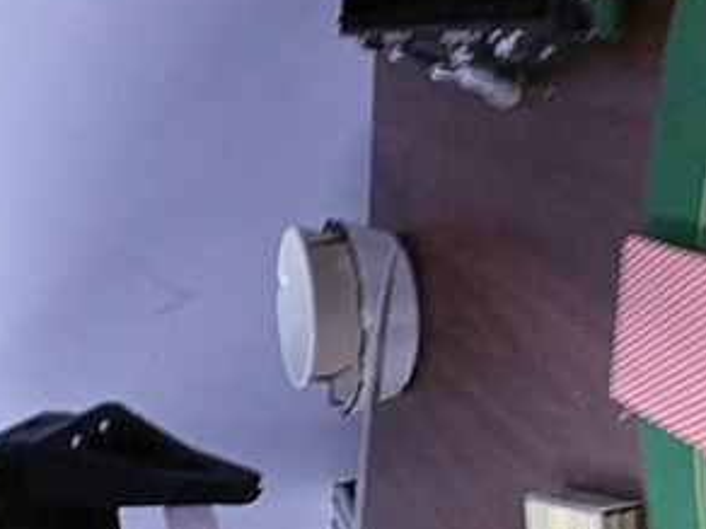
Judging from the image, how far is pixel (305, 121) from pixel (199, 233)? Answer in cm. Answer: Pixel (199, 233) lies at a distance from pixel (305, 121) of about 13.0 cm.
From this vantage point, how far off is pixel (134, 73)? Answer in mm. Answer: The distance between the lens and pixel (134, 73) is 635 mm.
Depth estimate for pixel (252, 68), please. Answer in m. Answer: From the viewpoint of this photo, pixel (252, 68) is 0.657 m away.
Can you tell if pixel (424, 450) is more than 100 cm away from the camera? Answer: no
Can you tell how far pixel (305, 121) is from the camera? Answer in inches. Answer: In this image, the depth of pixel (305, 121) is roughly 26.7 in.
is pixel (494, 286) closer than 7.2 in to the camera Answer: no
